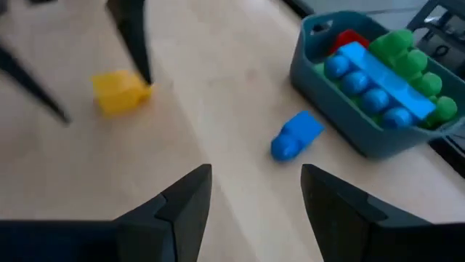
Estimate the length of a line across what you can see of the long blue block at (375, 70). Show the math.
True span ≈ 12.6 cm
Edge pixels: (345, 45), (428, 114)
Span in pixels = √((428 − 345)² + (114 − 45)²) = 108 px
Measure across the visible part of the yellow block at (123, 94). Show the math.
True span ≈ 4.4 cm
Edge pixels: (118, 70), (127, 111)
Span in pixels = √((127 − 118)² + (111 − 70)²) = 42 px
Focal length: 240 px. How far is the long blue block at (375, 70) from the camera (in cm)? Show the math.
Depth = focal length × true span ÷ span in pixels = 240 × 12.6 ÷ 108 = 28.0 cm
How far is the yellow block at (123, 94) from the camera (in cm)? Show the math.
Depth = focal length × true span ÷ span in pixels = 240 × 4.4 ÷ 42 = 25.1 cm
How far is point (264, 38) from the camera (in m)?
0.40
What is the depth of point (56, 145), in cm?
22.3
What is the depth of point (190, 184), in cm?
8.1
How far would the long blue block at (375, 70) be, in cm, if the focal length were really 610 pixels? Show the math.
Depth = focal length × true span ÷ span in pixels = 610 × 12.6 ÷ 108 = 71.2 cm
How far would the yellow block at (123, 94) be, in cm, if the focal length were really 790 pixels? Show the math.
Depth = focal length × true span ÷ span in pixels = 790 × 4.4 ÷ 42 = 82.8 cm
